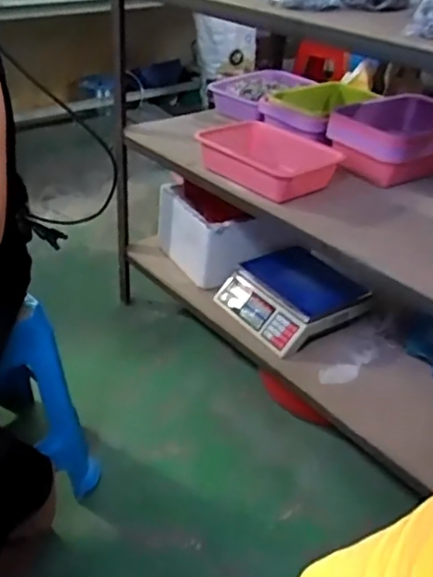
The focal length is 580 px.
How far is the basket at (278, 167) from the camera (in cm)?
124.9
